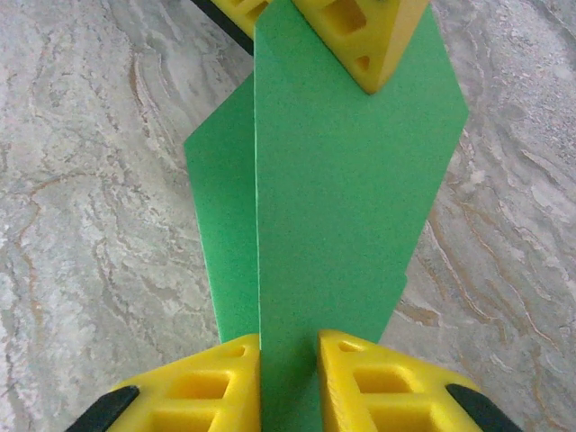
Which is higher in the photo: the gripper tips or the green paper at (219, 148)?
the green paper at (219, 148)

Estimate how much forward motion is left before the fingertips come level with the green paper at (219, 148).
6 centimeters

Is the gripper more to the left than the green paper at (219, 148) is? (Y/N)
N

